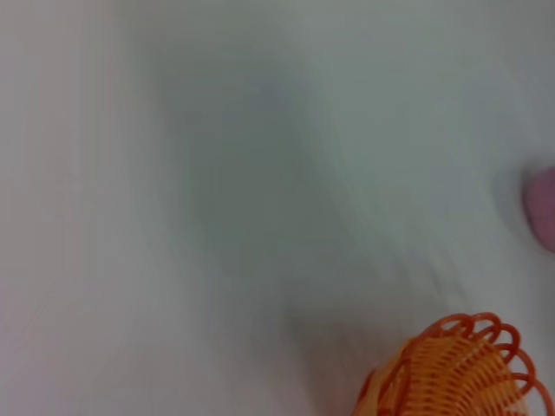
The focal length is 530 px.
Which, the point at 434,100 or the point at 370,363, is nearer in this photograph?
the point at 370,363

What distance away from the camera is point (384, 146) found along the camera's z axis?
0.329 m

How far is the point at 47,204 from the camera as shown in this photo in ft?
0.741

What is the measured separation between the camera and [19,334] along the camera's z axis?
205 mm

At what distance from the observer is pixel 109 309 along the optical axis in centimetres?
22.3

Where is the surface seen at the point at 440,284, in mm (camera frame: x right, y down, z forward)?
(100, 44, 316)

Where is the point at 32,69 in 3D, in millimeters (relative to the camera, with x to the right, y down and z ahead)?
(-108, -64, 242)

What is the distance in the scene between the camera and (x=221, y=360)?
0.239m

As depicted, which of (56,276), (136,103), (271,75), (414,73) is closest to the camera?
(56,276)

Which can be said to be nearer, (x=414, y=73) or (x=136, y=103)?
(x=136, y=103)

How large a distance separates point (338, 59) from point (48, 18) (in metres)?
0.167

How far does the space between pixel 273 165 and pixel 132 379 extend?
0.424 feet

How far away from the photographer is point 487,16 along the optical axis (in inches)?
16.73

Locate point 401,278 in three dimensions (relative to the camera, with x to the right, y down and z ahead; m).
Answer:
(0.074, 0.039, 0.303)

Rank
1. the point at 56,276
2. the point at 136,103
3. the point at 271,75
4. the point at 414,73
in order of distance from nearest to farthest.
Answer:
the point at 56,276
the point at 136,103
the point at 271,75
the point at 414,73

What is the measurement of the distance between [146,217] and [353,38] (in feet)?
0.619

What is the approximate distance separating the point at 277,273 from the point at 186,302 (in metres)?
0.050

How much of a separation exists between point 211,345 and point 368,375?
8.7 centimetres

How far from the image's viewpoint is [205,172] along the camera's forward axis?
265 mm

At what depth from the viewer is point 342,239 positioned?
11.48 inches

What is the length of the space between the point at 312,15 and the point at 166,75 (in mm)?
114

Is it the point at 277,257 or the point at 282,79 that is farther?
the point at 282,79

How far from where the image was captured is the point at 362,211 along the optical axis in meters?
0.305
